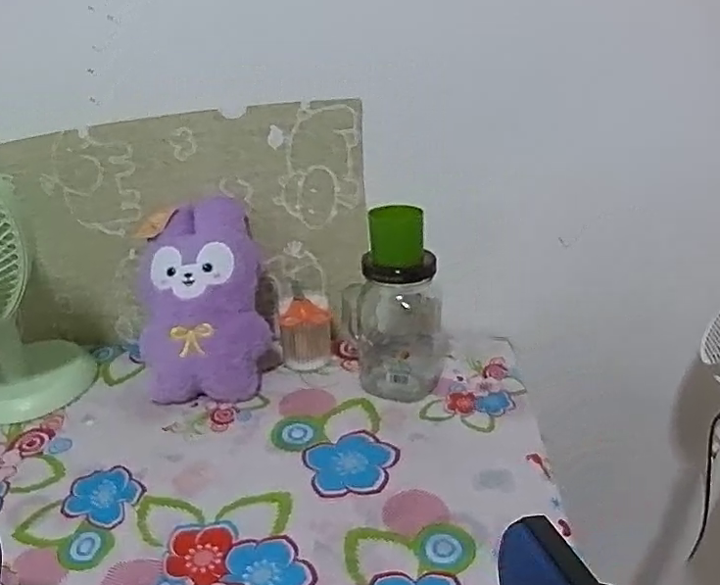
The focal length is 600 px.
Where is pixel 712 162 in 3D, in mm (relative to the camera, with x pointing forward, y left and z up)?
(652, -447, 168)

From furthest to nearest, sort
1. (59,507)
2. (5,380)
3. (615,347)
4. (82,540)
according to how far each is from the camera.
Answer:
(615,347) > (5,380) > (59,507) > (82,540)

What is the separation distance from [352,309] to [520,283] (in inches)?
9.20

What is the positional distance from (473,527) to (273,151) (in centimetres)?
44.2

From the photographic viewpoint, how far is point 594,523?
0.864 metres

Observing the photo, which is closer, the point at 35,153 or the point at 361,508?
the point at 361,508

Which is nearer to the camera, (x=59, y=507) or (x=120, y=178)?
(x=59, y=507)

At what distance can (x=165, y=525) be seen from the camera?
44.5 centimetres

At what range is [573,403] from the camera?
779 mm

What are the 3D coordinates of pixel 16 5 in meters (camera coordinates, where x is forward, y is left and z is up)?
(0.574, 0.386, 0.356)

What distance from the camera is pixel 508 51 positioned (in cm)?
61.2

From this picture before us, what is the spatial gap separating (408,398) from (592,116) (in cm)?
38.0

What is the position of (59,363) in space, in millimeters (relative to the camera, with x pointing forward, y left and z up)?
(655, 358, -81)

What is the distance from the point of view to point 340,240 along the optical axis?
698 mm

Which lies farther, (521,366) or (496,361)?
(521,366)

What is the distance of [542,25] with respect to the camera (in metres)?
0.600

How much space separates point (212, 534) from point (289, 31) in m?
0.503

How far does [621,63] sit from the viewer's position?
612mm

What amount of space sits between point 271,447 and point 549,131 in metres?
0.453

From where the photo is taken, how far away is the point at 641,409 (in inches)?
30.79

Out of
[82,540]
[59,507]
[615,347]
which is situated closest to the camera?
[82,540]

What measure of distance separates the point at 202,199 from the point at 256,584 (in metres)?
0.434

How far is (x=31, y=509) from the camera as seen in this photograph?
0.453 m
